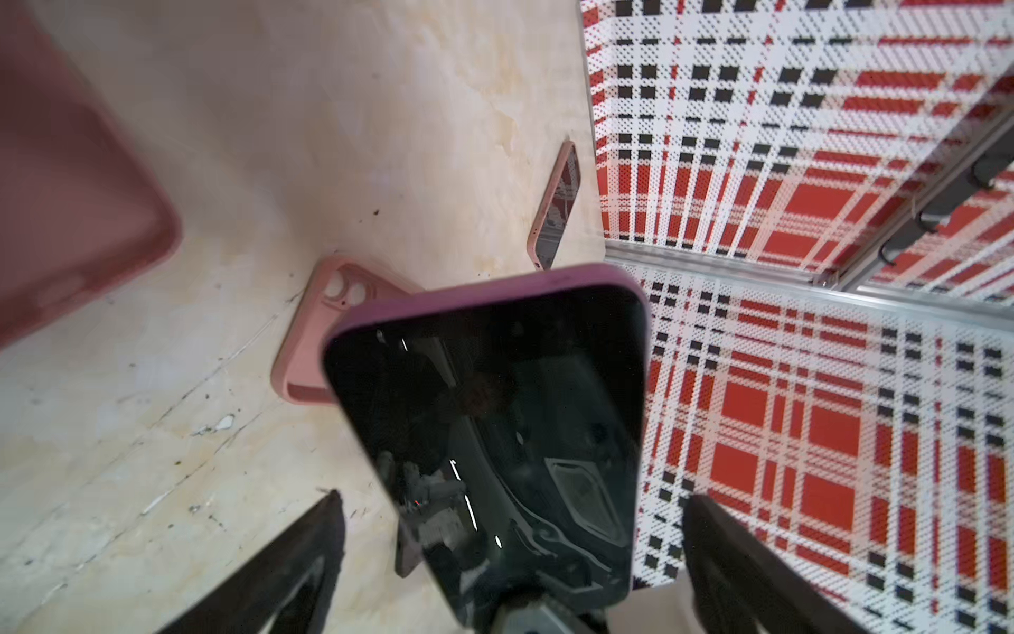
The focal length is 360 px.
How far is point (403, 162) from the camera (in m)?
0.217
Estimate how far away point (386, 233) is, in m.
0.217
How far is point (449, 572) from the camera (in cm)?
11.8
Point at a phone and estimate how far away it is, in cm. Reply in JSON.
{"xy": [487, 381], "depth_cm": 7.8}
